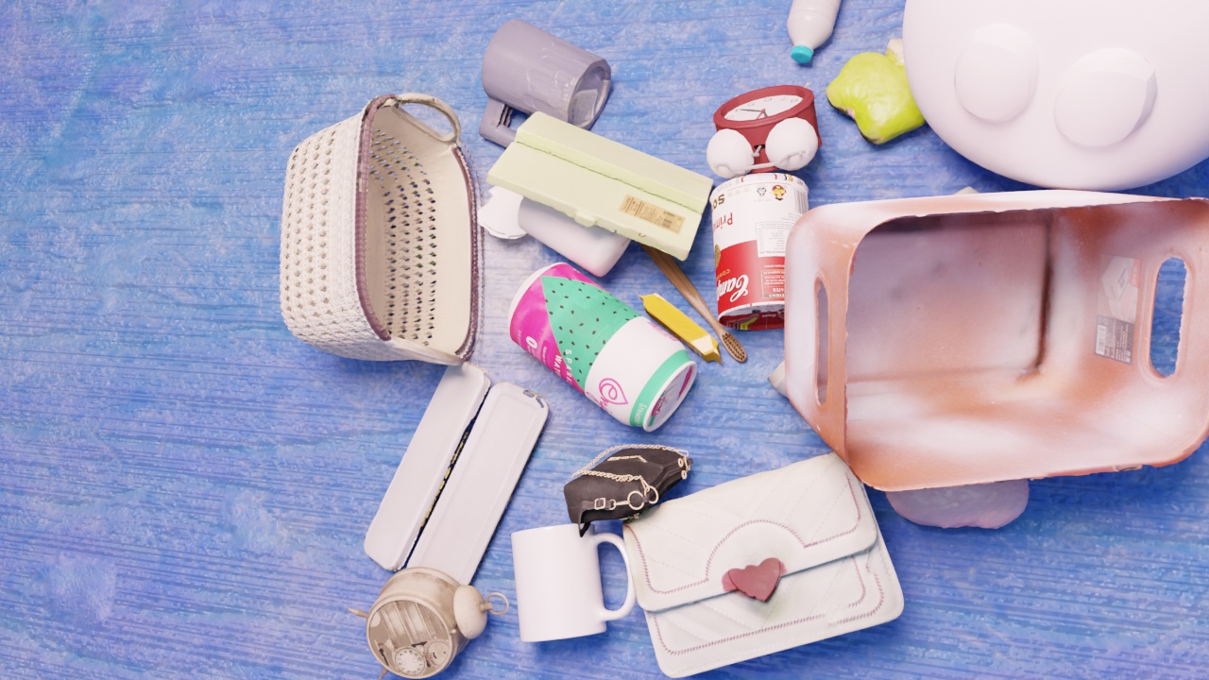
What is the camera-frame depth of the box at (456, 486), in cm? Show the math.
Opposite edges: (483, 370), (389, 570)
Physical size across the view ≈ 20.9 cm
Size in the image = √((483 − 389)² + (570 − 370)²) = 221 px
Focal length ≈ 870 px
Distance = focal length × physical size ÷ size in the image = 870 × 20.9 ÷ 221 = 82.3 cm
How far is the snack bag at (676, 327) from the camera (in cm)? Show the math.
Opposite edges: (640, 295), (721, 362)
Physical size across the view ≈ 9.6 cm
Size in the image = √((721 − 640)² + (362 − 295)²) = 105 px
Distance = focal length × physical size ÷ size in the image = 870 × 9.6 ÷ 105 = 79.5 cm
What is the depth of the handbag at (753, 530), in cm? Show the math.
Opposite edges: (637, 604), (882, 535)
Physical size across the view ≈ 20.5 cm
Size in the image = √((882 − 637)² + (604 − 535)²) = 255 px
Distance = focal length × physical size ÷ size in the image = 870 × 20.5 ÷ 255 = 69.9 cm
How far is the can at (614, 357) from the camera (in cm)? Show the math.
Opposite edges: (522, 283), (680, 404)
Physical size across the view ≈ 17.9 cm
Size in the image = √((680 − 522)² + (404 − 283)²) = 199 px
Distance = focal length × physical size ÷ size in the image = 870 × 17.9 ÷ 199 = 78.3 cm
